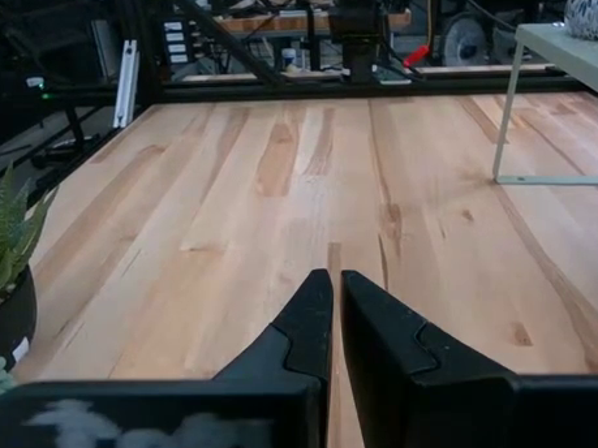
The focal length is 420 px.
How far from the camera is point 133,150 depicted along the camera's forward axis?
1.886ft

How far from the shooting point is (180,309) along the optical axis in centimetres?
31.3

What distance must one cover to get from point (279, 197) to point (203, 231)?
0.291 ft

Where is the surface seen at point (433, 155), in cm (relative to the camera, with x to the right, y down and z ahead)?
(16.1, -8.2, 50.5)

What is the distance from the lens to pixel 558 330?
273 millimetres

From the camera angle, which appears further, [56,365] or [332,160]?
[332,160]

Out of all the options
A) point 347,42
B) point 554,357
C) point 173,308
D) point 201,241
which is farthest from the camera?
point 347,42

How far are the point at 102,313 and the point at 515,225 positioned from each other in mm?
350

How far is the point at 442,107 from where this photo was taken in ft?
2.11

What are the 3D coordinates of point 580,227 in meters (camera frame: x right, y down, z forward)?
(0.247, 0.003, 0.365)

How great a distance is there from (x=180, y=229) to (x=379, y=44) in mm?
478

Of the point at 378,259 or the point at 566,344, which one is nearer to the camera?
the point at 566,344

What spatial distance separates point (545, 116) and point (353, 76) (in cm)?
29.9

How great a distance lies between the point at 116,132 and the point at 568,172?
0.61 meters

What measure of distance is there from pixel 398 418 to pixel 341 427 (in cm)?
17.9

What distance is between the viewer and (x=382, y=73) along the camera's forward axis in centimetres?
72.2

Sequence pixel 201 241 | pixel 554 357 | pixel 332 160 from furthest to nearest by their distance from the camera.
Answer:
pixel 332 160 → pixel 201 241 → pixel 554 357

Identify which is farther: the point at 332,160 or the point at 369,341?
the point at 332,160

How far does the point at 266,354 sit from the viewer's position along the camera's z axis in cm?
6.5

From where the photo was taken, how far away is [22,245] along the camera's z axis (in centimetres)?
24.8

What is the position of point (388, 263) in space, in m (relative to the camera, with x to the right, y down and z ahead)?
(0.073, 0.032, 0.341)

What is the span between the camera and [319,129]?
598 mm

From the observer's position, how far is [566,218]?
0.38m
